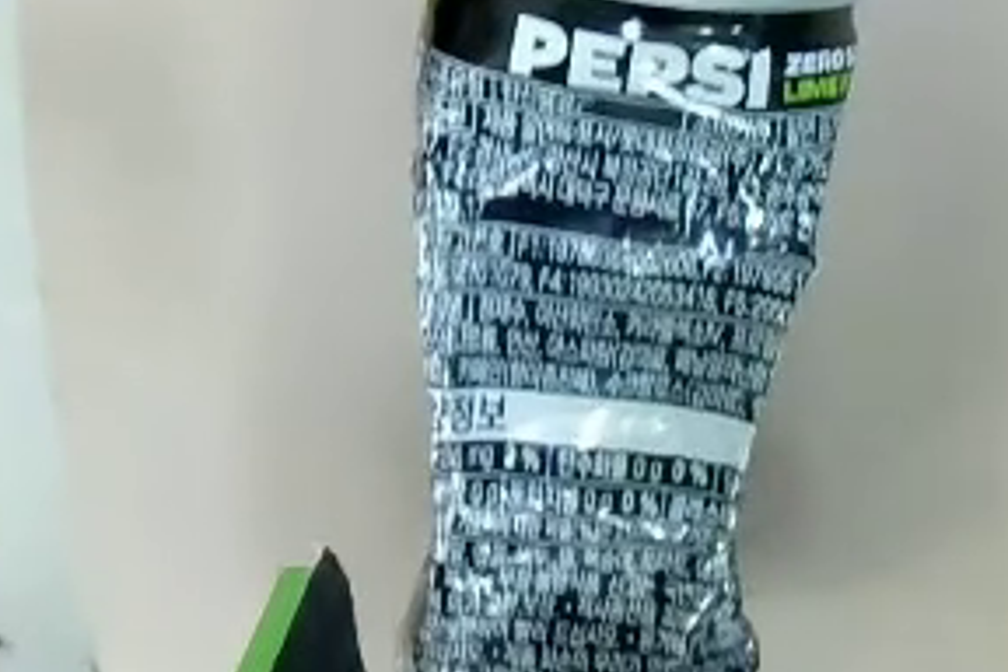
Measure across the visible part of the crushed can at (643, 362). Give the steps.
Real span ≈ 4.1 cm
Edge pixels: (421, 326), (767, 382)
Span in the image = √((767 − 421)² + (382 − 326)²) = 351 px
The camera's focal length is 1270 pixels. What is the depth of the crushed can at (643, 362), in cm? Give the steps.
Distance from the camera = focal length × real span ÷ span in the image = 1270 × 4.1 ÷ 351 = 14.8 cm
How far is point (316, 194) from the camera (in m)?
0.19
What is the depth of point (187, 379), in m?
0.21
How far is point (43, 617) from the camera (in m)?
1.41
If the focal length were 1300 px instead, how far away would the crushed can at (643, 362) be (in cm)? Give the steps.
Distance from the camera = focal length × real span ÷ span in the image = 1300 × 4.1 ÷ 351 = 15.2 cm
